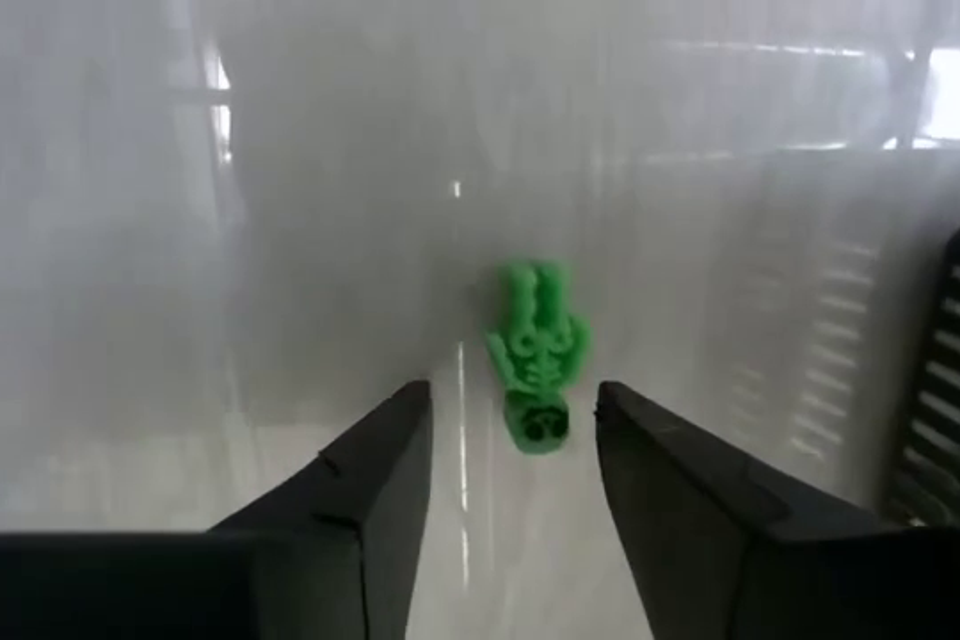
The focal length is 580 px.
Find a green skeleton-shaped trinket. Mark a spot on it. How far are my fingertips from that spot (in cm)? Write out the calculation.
Where the fingertips would meet: pixel (529, 415), depth ≈ 10.9 cm
Green skeleton-shaped trinket: pixel (534, 370), depth ≈ 10.1 cm
Ahead = object depth − fingertip depth = 10.1 − 10.9 = -0.8 cm
Right of the fingertips ≈ 0.0 cm
Down from the fingertips ≈ -0.9 cm
Total distance = √(ahead² + right² + down²) = √((-0.8)² + 0.0² + (-0.9)²) = 1.2 cm
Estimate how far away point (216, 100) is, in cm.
8.9
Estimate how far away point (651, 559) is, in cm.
8.4
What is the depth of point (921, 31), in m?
0.111
